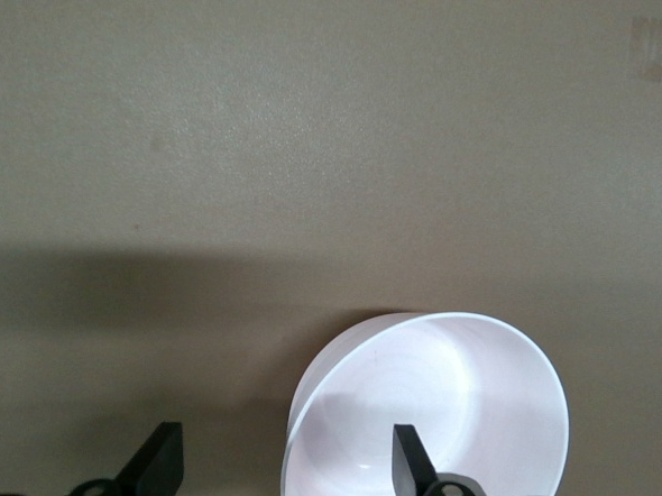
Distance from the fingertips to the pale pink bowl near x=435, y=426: 9 centimetres.
